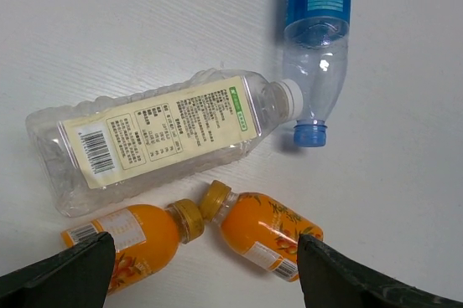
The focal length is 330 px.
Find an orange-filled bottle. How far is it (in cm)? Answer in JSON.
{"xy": [260, 228], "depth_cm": 29.5}
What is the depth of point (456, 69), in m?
0.431
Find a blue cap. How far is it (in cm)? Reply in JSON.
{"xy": [310, 136], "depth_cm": 32.6}
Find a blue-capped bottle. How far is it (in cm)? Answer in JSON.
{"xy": [316, 33], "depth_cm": 31.0}
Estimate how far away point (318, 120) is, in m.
0.323
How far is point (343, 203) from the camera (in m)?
0.392
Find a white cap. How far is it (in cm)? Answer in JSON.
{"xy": [295, 102], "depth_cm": 30.1}
